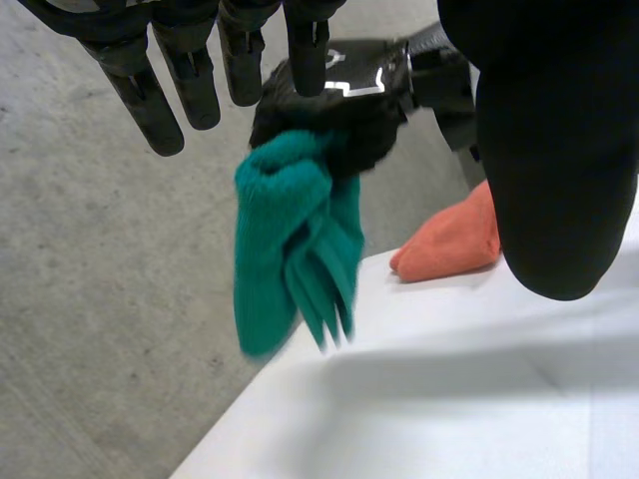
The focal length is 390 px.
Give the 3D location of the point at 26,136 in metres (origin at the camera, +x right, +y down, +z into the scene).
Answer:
(-0.430, -0.156, 0.568)

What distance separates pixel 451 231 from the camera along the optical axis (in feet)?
2.123

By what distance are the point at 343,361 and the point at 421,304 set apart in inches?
5.85

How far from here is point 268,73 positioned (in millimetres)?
962

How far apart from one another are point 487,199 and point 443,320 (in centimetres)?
21.8

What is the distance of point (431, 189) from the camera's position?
1400 millimetres

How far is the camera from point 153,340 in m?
0.620

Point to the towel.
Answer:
(291, 249)

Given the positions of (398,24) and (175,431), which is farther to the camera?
(398,24)

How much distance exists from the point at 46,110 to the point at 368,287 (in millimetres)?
626

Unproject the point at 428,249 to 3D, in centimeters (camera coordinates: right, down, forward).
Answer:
(18.4, 1.2, 66.6)

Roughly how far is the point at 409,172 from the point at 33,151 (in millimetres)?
1048

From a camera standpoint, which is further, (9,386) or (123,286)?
(123,286)

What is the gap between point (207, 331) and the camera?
0.686m

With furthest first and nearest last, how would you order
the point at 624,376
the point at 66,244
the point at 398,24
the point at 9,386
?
1. the point at 398,24
2. the point at 66,244
3. the point at 9,386
4. the point at 624,376

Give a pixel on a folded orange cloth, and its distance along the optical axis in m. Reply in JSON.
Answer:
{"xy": [449, 239], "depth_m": 0.639}

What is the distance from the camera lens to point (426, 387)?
43.8 centimetres

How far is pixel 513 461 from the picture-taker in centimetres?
31.1

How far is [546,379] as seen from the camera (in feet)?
1.188
